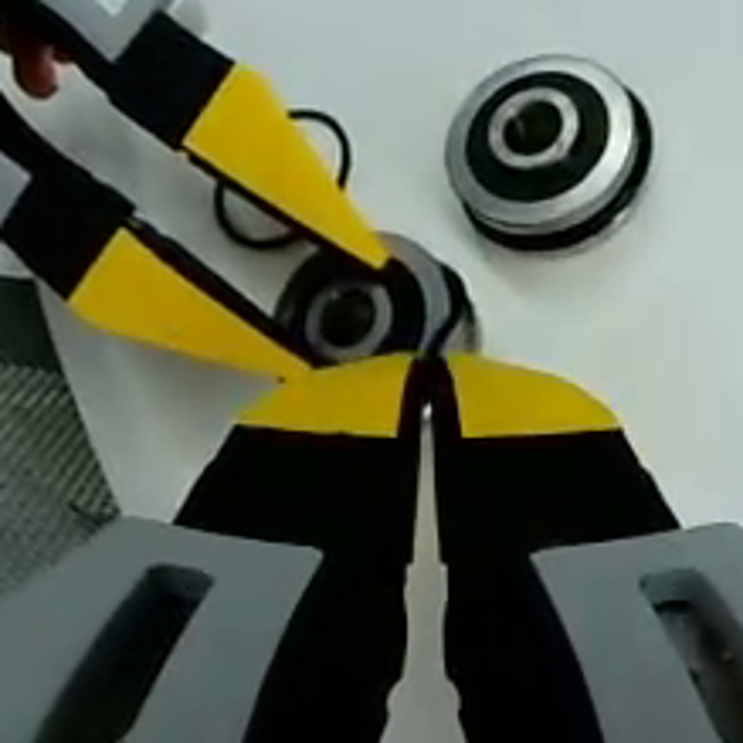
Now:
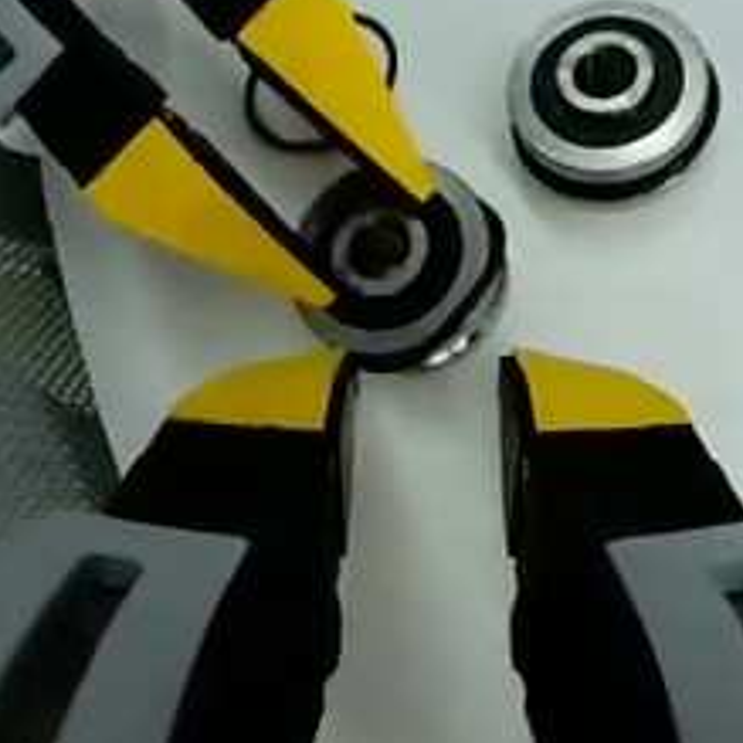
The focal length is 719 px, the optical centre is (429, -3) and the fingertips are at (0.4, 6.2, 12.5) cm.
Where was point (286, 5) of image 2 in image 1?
[223, 108]
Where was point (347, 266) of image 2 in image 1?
[321, 339]
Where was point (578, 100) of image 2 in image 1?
[511, 159]
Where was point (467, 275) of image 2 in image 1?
[432, 330]
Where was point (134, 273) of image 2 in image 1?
[129, 371]
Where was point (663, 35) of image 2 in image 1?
[586, 83]
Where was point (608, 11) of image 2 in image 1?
[531, 69]
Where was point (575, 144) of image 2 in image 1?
[514, 201]
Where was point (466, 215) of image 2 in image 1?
[426, 277]
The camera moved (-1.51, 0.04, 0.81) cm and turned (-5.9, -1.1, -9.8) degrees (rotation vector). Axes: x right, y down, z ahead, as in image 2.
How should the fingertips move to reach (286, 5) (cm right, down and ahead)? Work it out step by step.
Same point in image 1: (223, 108)
Lens distortion: too large to triangulate
Depth ≈ 13.1 cm
Right of the camera = (x − centre x) × depth ÷ focal length = (286 − 429) × 13.1 ÷ 719 = -2.6 cm
Down from the camera = (y − centre y) × depth ÷ focal length = (5 − (-3)) × 13.1 ÷ 719 = 0.1 cm
From the fingertips = (right, down, depth) − fingertips = (-2.6, 0.1, 13.1) − (0.4, 6.2, 12.5) = (-3.0, -6.1, 0.6) cm
Is that point where the fingertips would close? no
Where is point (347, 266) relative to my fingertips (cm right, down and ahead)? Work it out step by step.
Same point in image 1: (321, 339)
Lens distortion: too large to triangulate
Depth ≈ 13.2 cm
Right of the camera ≈ -1.6 cm
Down from the camera ≈ 5.2 cm
From the fingertips = (right, down, depth) − fingertips = (-1.6, 5.2, 13.2) − (0.4, 6.2, 12.5) = (-2.0, -1.0, 0.7) cm
Is that point where the fingertips would close? maybe
